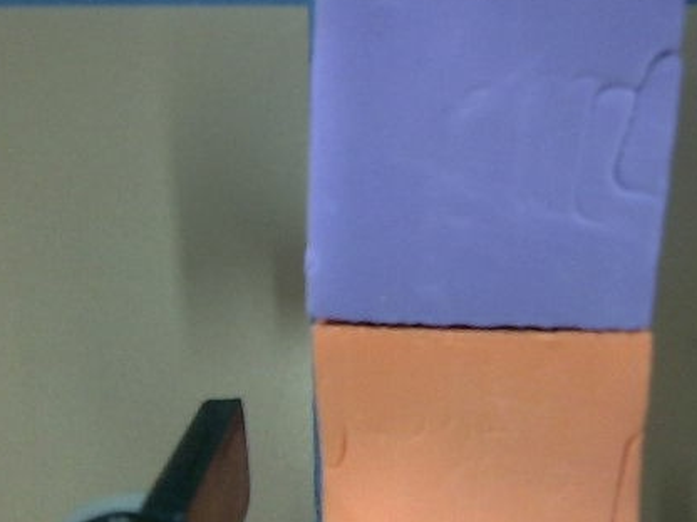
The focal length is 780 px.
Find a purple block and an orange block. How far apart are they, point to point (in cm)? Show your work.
Purple block: pixel (495, 107), depth ≈ 12.2 cm
Orange block: pixel (483, 447), depth ≈ 12.9 cm
Difference across the image ≈ 5.5 cm
Depth difference = 12.9 - 12.2 = 0.7 cm
Straight-line distance = √(difference across the image² + depth difference²) = √(5.5² + 0.7²) = 5.5 cm
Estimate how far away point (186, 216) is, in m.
0.188
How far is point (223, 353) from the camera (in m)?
0.192
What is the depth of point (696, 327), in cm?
19.0
